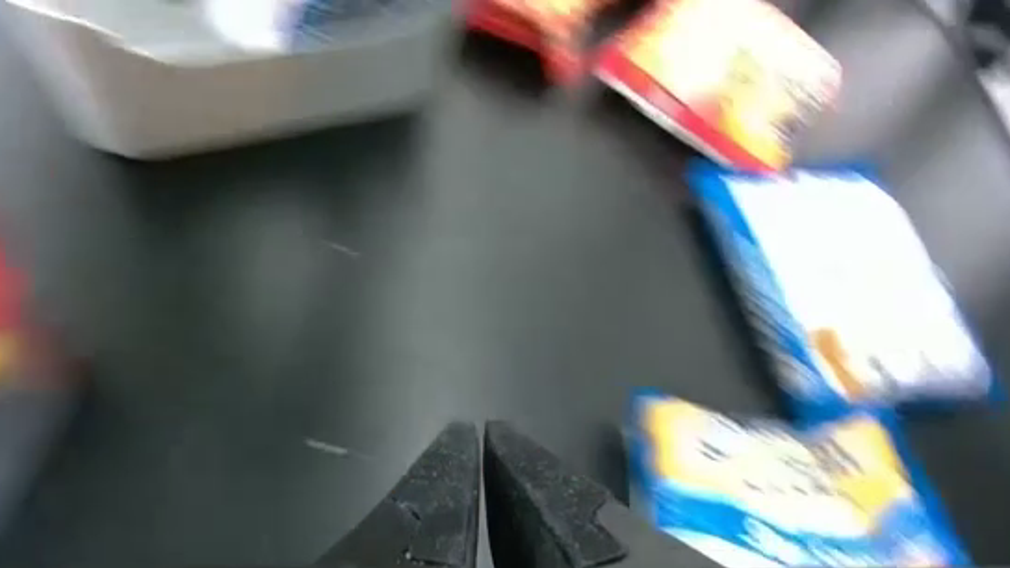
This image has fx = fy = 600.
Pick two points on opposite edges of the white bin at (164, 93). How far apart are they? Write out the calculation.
Actual size ≈ 19.5 cm
Opposite edges: (41, 79), (437, 79)
Size in pixels = 437 - 41 = 396 px
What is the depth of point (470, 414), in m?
0.255
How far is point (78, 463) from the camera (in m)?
0.219
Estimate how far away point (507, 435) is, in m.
0.097
